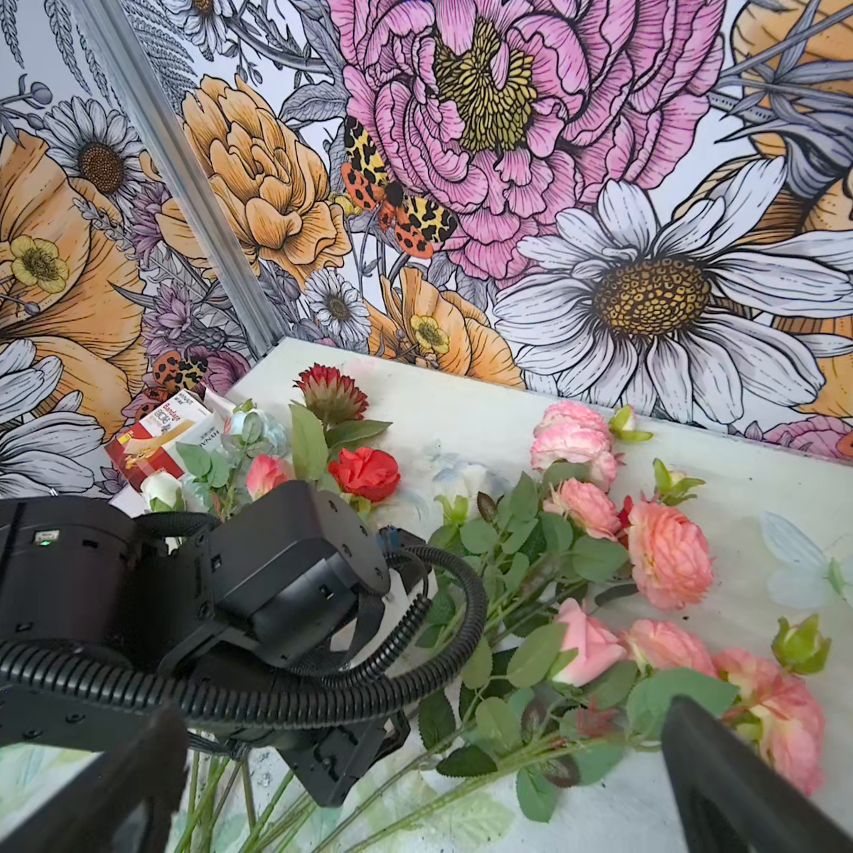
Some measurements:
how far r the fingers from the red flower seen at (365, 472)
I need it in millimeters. 416 millimeters
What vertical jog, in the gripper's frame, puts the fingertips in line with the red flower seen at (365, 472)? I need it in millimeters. down: 161 millimeters
